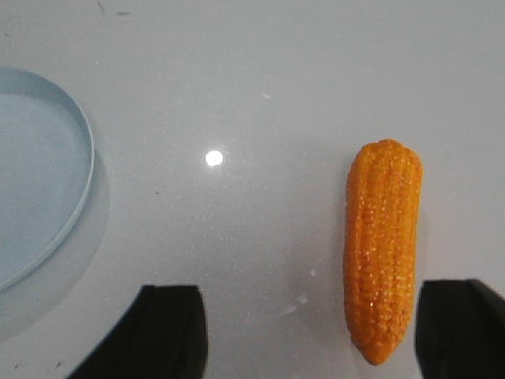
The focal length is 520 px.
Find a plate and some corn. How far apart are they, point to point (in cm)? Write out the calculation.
Plate: pixel (30, 146), depth ≈ 36.4 cm
Corn: pixel (387, 171), depth ≈ 31.1 cm
Gap across the image ≈ 24.2 cm
Depth gap = 36.4 - 31.1 = 5.3 cm
Straight-line distance = √(gap across the image² + depth gap²) = √(24.2² + 5.3²) = 24.8 cm
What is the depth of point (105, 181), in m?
0.352
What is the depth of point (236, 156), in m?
0.364
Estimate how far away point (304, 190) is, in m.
0.352
